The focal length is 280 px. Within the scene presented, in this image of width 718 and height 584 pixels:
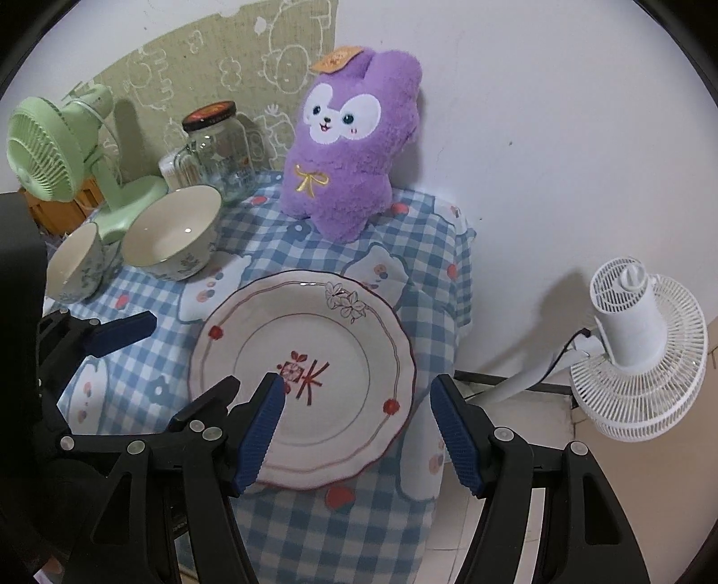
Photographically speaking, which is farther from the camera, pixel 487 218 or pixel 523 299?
pixel 523 299

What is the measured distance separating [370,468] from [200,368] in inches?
6.12

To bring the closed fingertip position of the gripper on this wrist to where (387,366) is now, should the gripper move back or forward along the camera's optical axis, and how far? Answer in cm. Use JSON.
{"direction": "forward", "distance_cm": 8.0}

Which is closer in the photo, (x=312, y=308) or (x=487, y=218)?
(x=312, y=308)

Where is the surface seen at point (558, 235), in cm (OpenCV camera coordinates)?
(33.1, -12.0, 35.3)

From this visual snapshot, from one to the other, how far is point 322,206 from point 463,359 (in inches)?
27.52

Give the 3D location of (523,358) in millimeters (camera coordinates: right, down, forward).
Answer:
(500, 151, 714)

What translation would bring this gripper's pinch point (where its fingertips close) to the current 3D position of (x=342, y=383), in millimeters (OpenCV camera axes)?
(-13, 24, 89)

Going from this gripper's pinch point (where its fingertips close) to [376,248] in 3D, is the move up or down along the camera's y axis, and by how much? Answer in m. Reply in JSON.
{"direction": "up", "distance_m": 0.101}

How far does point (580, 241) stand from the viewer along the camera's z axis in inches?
13.54

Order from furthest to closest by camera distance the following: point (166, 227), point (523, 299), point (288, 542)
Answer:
1. point (523, 299)
2. point (166, 227)
3. point (288, 542)

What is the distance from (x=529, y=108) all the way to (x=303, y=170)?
28.2 centimetres

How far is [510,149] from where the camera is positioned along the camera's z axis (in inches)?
10.75

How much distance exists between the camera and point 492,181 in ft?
1.05

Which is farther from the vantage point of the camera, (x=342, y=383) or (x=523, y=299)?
(x=523, y=299)

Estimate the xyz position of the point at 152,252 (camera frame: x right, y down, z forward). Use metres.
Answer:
(-0.240, -0.065, 0.255)

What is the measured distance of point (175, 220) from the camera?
0.27m

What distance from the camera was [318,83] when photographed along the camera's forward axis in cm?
21.5

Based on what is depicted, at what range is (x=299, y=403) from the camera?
209 mm

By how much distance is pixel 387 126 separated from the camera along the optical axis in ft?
0.70

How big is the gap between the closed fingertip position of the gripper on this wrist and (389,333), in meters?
0.09

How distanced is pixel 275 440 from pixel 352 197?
231 mm

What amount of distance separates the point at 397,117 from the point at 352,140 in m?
0.05

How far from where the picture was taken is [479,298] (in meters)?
0.54

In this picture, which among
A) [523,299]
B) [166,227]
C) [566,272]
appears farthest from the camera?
[523,299]

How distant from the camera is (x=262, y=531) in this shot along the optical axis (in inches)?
6.02

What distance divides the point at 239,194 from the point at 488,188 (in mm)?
349
